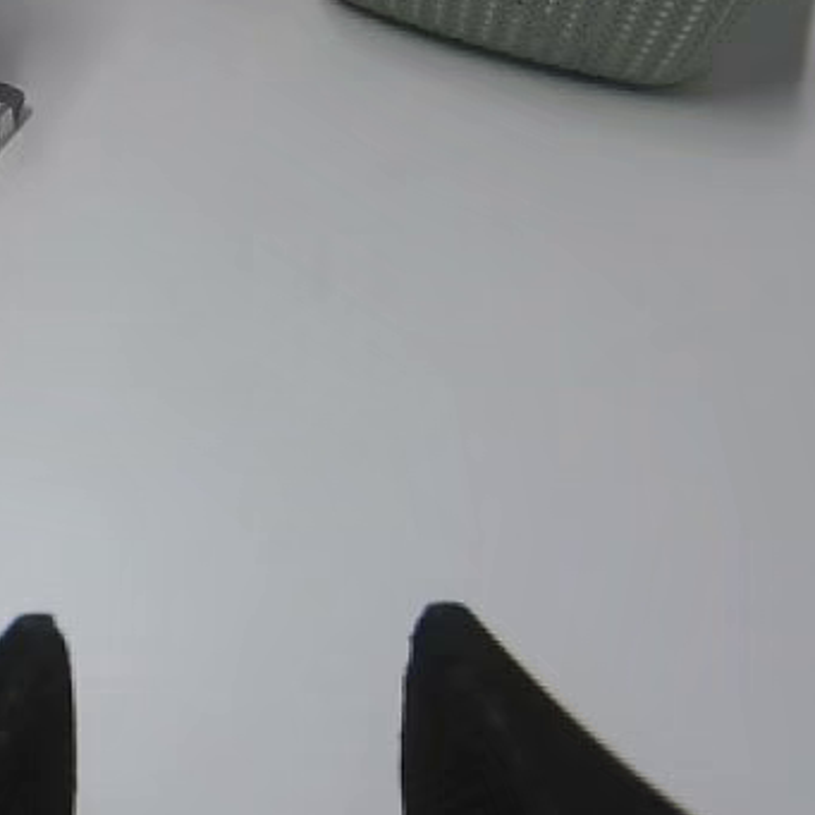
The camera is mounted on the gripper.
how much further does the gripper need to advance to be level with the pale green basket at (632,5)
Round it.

36 centimeters ahead.

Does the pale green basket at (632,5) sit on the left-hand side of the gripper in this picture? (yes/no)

no

